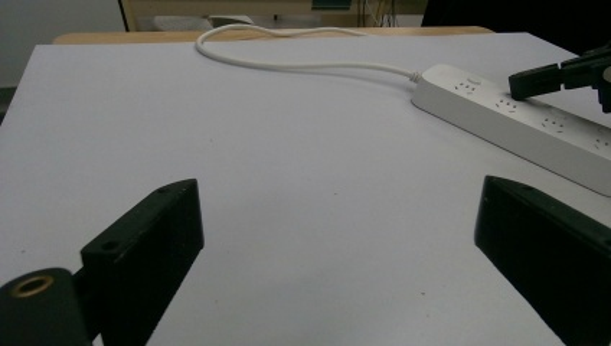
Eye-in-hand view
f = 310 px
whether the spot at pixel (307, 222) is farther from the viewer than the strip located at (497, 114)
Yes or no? no
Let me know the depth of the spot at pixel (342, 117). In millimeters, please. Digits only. 306
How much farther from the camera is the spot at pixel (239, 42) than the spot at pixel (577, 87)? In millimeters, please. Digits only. 142
